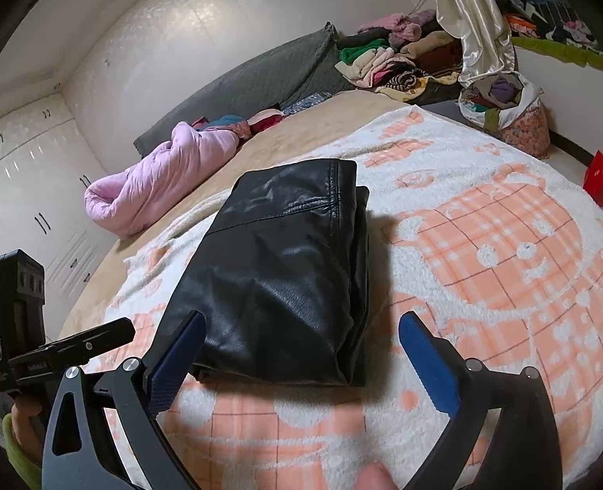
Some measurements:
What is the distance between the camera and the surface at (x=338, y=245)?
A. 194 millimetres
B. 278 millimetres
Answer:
A
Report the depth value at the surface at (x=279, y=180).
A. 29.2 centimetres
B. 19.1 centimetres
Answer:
A
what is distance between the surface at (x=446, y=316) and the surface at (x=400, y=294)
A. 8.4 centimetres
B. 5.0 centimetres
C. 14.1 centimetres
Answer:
B
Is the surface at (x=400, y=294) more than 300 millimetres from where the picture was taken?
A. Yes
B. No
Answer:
B
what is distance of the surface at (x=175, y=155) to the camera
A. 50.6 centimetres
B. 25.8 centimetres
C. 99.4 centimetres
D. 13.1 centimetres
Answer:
C
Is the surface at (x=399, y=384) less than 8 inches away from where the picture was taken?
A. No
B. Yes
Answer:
B
